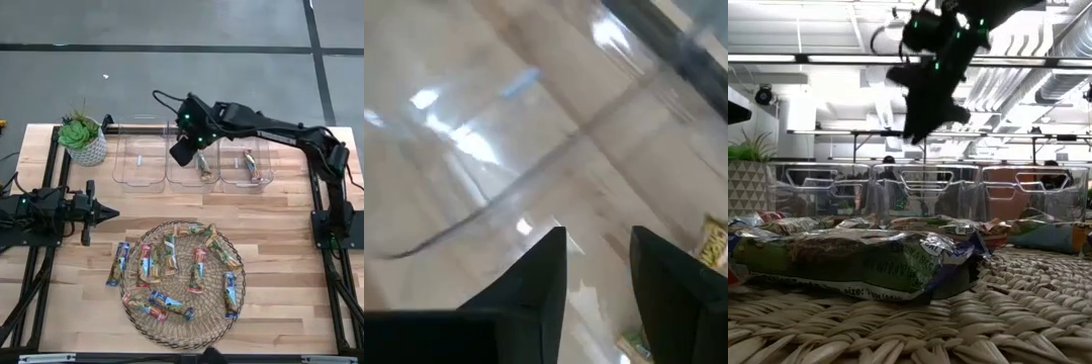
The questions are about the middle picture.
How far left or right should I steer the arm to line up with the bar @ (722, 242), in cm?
right by 10.7 cm

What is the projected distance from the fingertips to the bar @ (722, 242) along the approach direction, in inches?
4.6 in

